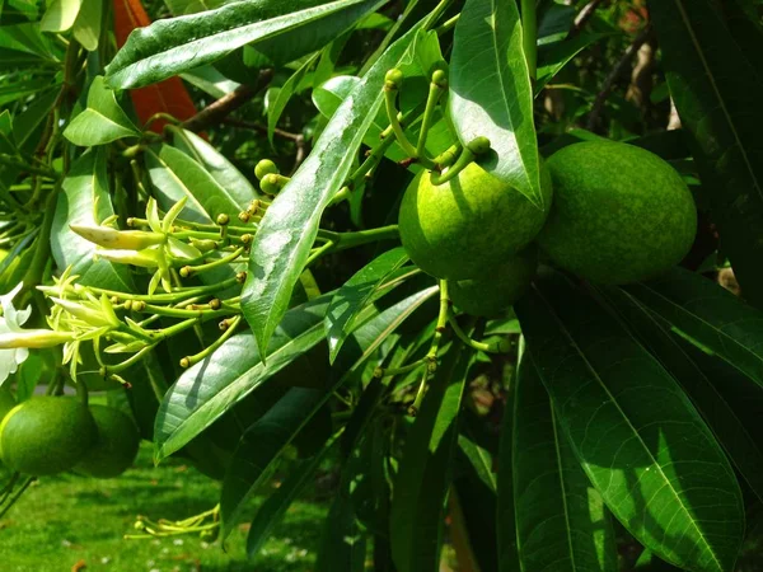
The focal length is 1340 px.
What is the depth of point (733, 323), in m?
0.672
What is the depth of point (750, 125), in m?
0.711
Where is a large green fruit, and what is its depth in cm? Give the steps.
Position in the image: (617, 212)
Edges: (553, 190), (692, 242)
Apparent size = √((692 - 553)² + (242 - 190)²) = 148 px
True size ≈ 6.8 cm
Depth = focal length × true size / apparent size = 1340 × 6.8 / 148 = 61.6 cm
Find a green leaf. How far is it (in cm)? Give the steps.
Position in the image: (308, 204)
Edges: (247, 320), (415, 28)
Apparent size = √((415 - 247)² + (320 - 28)²) = 337 px
True size ≈ 14.2 cm
Depth = focal length × true size / apparent size = 1340 × 14.2 / 337 = 56.5 cm
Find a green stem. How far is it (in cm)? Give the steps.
Position in the image: (42, 244)
Edges: (29, 291), (57, 184)
Apparent size = √((57 - 29)² + (291 - 184)²) = 111 px
True size ≈ 6.9 cm
Depth = focal length × true size / apparent size = 1340 × 6.9 / 111 = 83.3 cm
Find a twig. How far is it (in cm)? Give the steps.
Position in the image: (616, 76)
Edges: (586, 127), (647, 24)
Apparent size = √((647 - 586)² + (127 - 24)²) = 120 px
True size ≈ 9.0 cm
Depth = focal length × true size / apparent size = 1340 × 9.0 / 120 = 100.5 cm
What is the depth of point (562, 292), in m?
0.722
